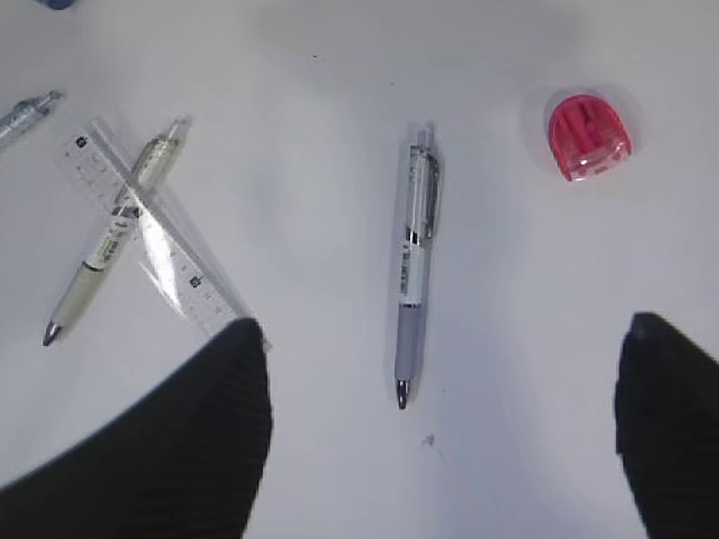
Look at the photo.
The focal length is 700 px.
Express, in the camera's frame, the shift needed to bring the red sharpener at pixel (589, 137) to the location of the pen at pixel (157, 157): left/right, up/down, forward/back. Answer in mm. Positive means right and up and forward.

[-233, -8, 44]

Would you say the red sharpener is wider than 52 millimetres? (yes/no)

no

